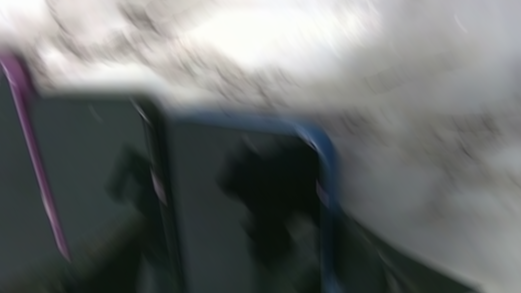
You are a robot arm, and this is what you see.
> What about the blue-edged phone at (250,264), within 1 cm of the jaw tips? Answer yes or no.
no
